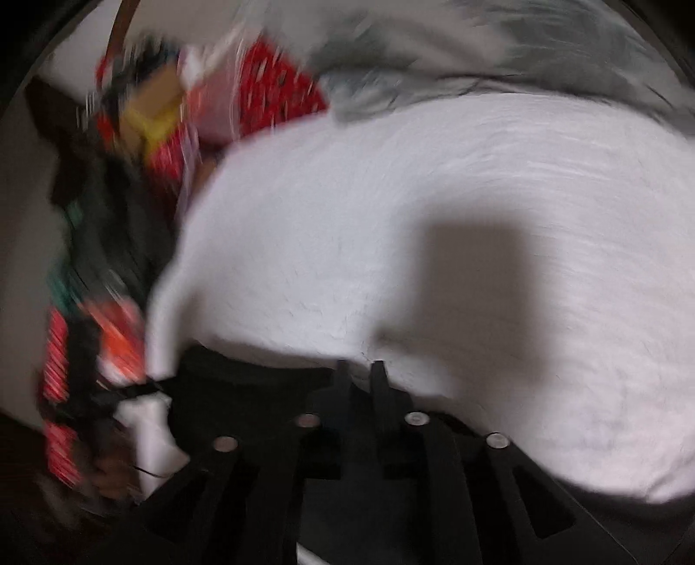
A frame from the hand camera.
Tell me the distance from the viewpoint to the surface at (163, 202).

591 mm

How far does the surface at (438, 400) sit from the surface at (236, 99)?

663 mm

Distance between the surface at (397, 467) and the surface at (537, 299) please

128 mm

